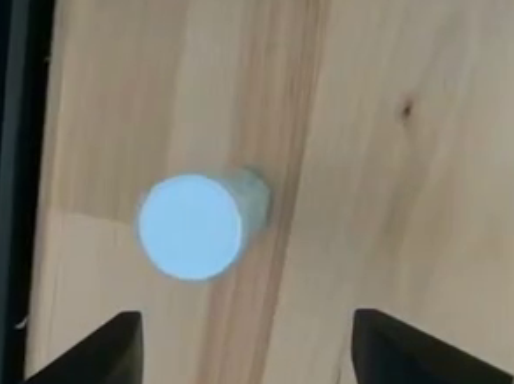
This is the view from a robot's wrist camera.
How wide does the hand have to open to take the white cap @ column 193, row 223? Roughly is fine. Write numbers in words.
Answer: three centimetres
